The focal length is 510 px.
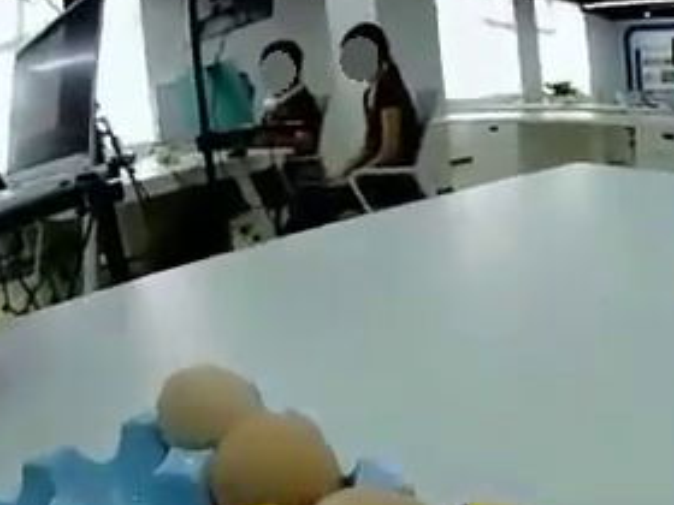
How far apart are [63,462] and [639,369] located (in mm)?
275

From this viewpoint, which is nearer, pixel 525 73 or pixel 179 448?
pixel 179 448

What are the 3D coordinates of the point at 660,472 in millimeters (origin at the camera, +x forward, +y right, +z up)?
(157, 126, -86)

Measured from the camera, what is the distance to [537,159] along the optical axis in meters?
2.959

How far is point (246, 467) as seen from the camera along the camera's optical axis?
0.134 m

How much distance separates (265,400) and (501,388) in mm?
122

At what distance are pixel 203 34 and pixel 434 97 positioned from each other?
3.308ft

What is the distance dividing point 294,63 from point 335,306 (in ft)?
7.614

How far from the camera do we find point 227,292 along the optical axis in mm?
437

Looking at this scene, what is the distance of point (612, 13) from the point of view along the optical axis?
5.506 metres

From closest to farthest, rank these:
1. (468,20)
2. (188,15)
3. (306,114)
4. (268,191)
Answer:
1. (188,15)
2. (268,191)
3. (306,114)
4. (468,20)

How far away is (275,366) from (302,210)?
1.990 meters

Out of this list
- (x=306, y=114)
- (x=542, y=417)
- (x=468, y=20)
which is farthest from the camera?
(x=468, y=20)

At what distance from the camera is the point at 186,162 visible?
6.820ft

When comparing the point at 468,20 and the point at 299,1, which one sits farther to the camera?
the point at 468,20

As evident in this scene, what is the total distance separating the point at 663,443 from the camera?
17.1 centimetres

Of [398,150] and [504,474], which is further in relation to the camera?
[398,150]

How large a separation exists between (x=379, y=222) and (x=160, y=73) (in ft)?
13.756

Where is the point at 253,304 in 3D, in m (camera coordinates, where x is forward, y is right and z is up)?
(0.399, -0.066, -0.041)

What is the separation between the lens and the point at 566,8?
5.452m

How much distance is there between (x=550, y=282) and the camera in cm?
36.3

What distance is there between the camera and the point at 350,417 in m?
0.234

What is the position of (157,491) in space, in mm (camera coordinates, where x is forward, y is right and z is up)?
(146, -60, -77)
